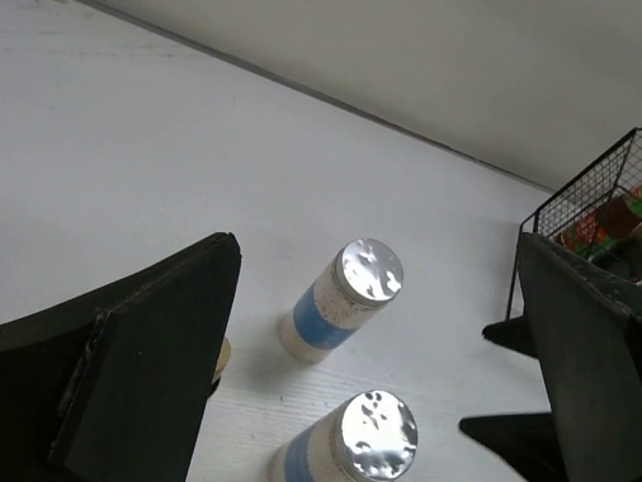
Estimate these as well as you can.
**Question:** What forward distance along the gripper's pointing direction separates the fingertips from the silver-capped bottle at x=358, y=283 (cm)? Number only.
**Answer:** 10.2

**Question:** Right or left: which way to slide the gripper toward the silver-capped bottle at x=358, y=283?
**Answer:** left

